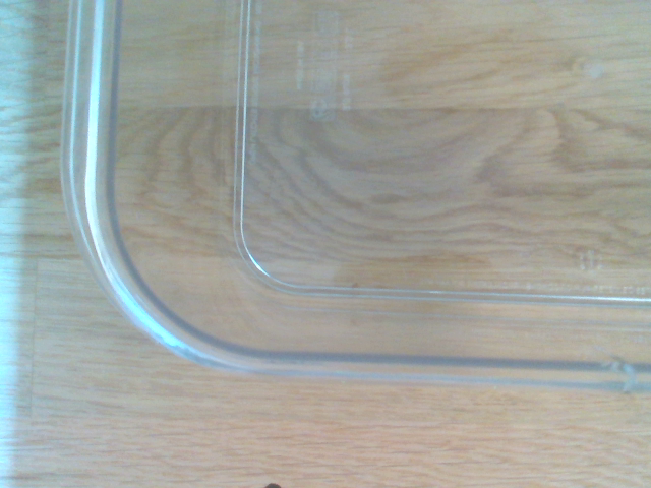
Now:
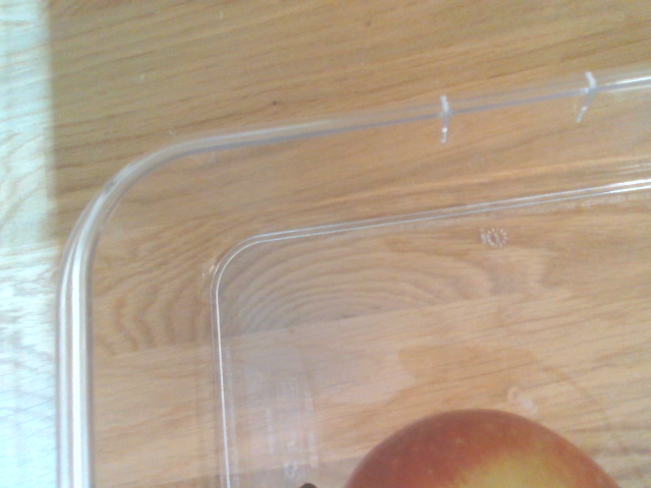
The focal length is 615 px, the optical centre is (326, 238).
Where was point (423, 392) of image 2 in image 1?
[480, 50]
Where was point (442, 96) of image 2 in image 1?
out of view
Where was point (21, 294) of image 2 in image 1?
out of view
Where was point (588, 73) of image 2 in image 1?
out of view
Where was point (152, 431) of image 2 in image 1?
[161, 48]
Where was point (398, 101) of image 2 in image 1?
out of view
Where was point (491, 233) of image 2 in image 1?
out of view
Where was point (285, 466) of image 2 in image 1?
[311, 107]
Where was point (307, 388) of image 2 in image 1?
[349, 28]
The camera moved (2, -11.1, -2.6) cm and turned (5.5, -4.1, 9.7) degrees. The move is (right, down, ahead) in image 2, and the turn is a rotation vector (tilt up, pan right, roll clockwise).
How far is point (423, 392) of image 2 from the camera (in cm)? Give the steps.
Same point in image 1: (480, 50)
Lens distortion: small
Without the rotation = (480, 50) rotated by (-5.5, 4.1, -9.7) degrees = (494, 83)
Shift in y = 83 - 392 = -309 px
Pixels from centre = 83 - 238 = -155 px
Depth = (focal length × move down - pixels from centre × move ahead) / shift = (615 × (-11.1) - (-155) × (-2.6)) / (-309) = (-6826.5 - 403) / (-309) = -7229.5 / (-309) = 23.4 cm
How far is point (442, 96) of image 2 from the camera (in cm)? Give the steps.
Same point in image 1: out of view, so can't triangulate
Depth ≈ 25.4 cm
